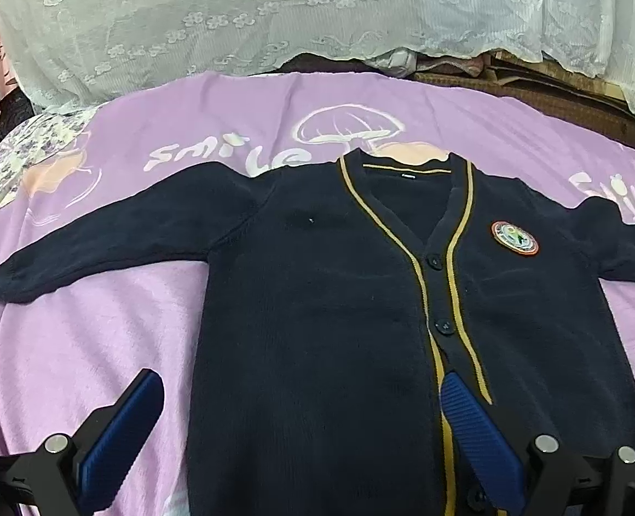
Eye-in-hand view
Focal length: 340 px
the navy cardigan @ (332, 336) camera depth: 8.3 in
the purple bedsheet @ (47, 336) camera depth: 7.8 in
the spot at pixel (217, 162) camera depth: 13.7 in
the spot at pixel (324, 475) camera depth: 5.8 in
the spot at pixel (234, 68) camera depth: 27.4 in
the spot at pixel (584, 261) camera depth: 9.6 in
